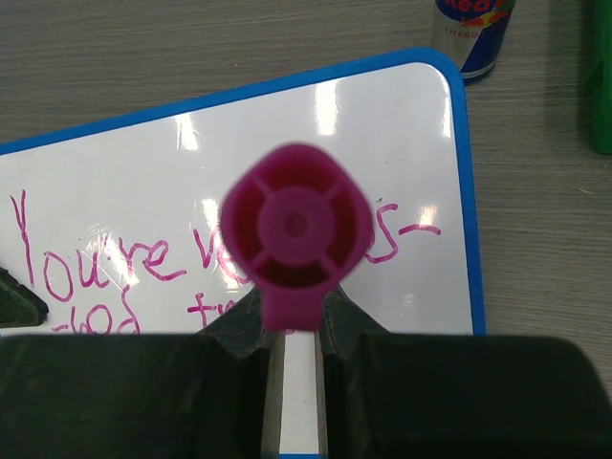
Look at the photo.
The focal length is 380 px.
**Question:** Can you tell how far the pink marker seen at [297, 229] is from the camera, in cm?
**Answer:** 7

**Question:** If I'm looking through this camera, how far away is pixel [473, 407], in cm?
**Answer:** 3

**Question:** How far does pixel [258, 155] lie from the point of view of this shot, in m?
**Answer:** 0.18

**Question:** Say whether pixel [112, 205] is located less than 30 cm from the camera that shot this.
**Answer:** Yes.

